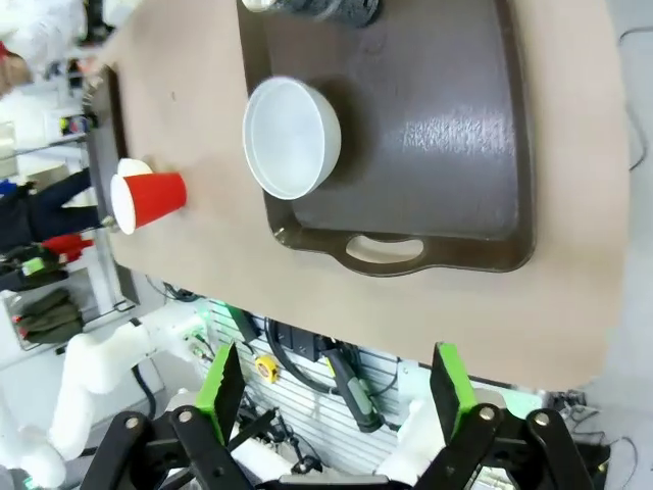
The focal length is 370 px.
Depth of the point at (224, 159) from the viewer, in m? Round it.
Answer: 0.48
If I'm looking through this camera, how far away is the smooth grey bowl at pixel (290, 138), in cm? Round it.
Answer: 38
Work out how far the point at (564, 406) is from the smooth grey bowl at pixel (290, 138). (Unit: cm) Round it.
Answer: 129
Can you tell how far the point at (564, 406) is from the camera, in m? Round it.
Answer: 1.06
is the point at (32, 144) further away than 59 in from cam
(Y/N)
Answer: Y.
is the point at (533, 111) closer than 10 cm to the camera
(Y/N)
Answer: N.
